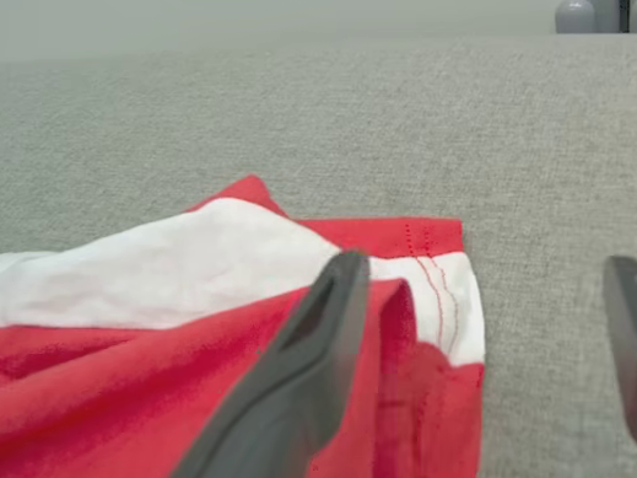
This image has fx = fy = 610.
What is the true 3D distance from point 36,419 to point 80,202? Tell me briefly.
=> The distance of point 36,419 from point 80,202 is about 17.5 cm.
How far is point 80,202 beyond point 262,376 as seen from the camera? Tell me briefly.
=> The depth gap between point 262,376 and the farther point 80,202 is 21.2 cm.
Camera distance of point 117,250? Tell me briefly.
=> The estimated depth of point 117,250 from the camera is 17.7 cm.
